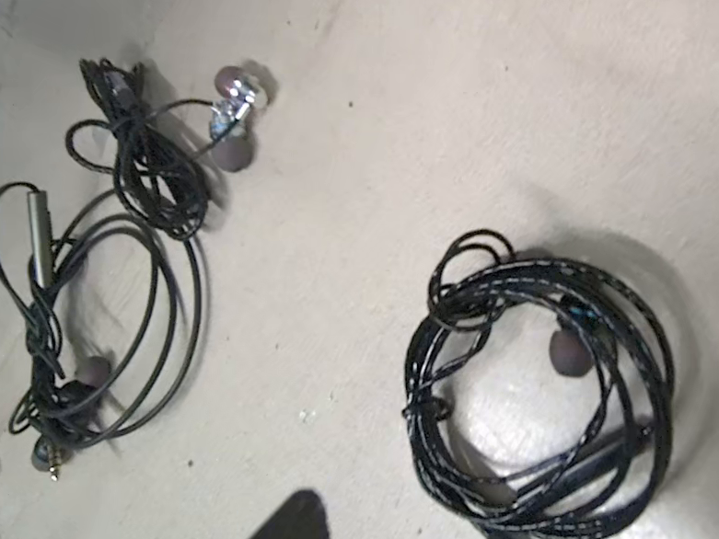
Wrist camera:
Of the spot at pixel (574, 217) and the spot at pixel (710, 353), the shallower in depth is the spot at pixel (710, 353).
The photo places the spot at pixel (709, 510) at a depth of 5.3 in.
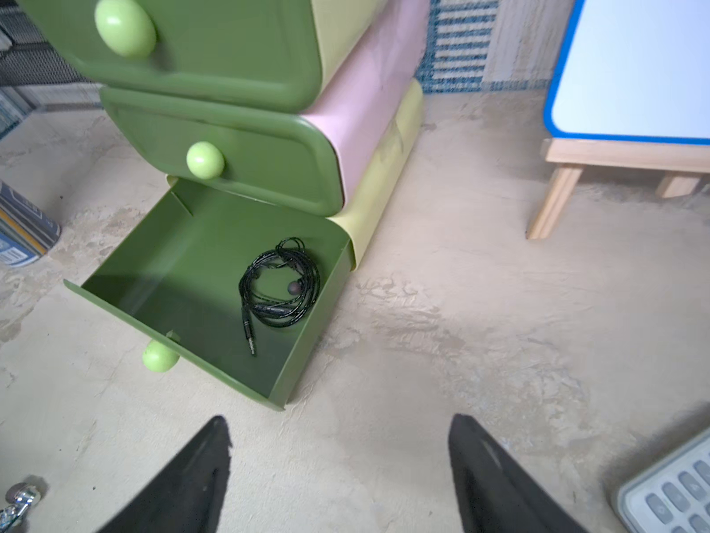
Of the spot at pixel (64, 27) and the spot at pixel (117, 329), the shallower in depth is the spot at pixel (64, 27).
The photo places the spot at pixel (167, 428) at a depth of 9.0 in.
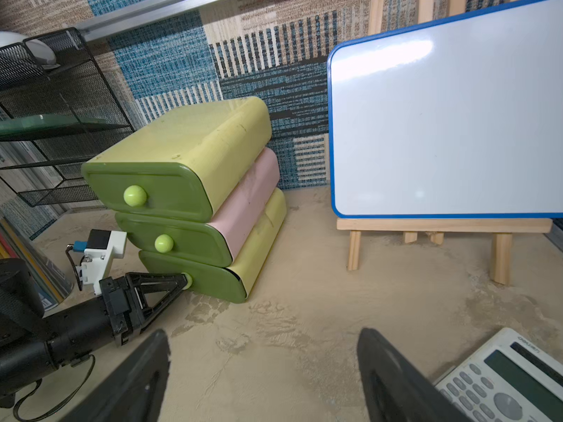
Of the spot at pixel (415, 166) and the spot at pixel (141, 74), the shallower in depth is the spot at pixel (415, 166).
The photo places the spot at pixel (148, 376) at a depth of 3.0 in.
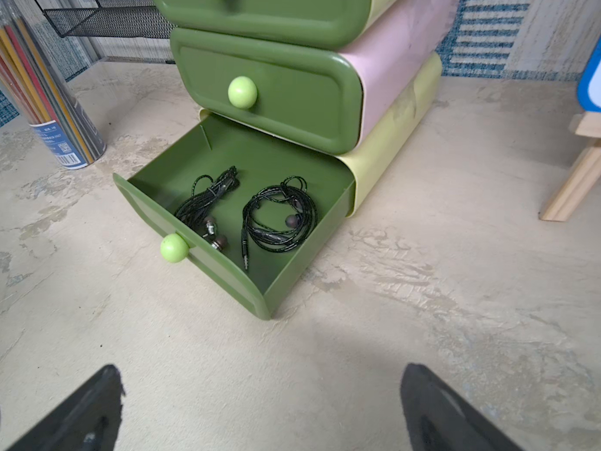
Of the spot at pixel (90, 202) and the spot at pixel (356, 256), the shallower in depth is the spot at pixel (356, 256).
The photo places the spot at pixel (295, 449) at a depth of 7.6 in.
